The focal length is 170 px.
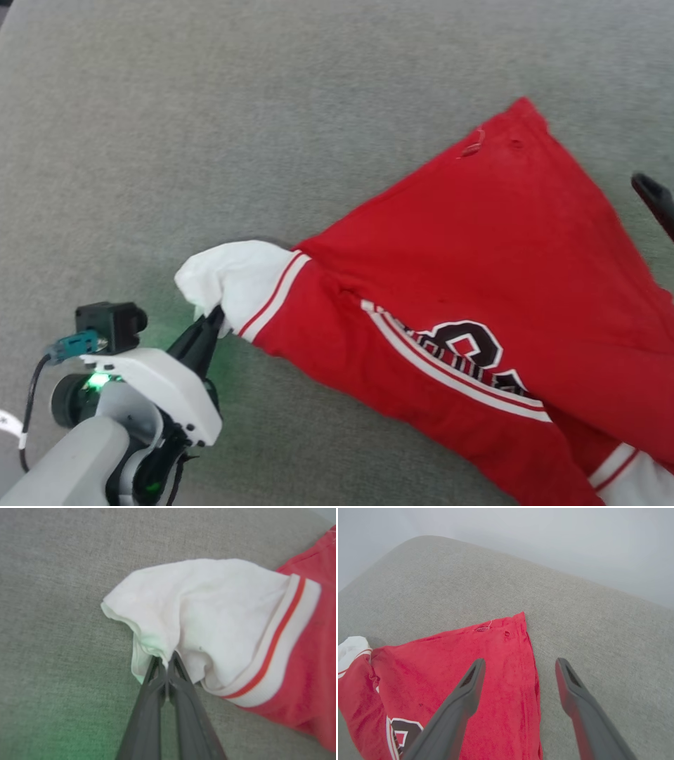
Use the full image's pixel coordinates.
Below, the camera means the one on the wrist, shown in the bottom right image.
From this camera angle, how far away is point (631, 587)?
1.340 feet

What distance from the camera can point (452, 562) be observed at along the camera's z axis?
0.424m

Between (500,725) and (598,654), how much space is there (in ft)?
0.528

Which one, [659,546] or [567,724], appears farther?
[659,546]

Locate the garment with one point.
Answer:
[488,676]

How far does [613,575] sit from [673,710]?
13.29 inches

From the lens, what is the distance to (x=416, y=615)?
347mm

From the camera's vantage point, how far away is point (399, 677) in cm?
25.8

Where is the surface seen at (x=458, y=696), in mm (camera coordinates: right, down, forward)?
(-22, 29, 80)

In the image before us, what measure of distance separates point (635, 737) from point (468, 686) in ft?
0.676

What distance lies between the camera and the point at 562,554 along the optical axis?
0.457 meters

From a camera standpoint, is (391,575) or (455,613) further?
(391,575)

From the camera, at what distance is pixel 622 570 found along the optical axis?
393mm

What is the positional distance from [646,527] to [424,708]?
48.7 centimetres

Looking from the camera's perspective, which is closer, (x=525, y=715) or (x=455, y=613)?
(x=525, y=715)

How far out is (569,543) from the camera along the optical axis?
423 mm

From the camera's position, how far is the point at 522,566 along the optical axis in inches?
14.48

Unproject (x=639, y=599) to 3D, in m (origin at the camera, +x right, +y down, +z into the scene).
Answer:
(0.233, -0.061, 0.283)
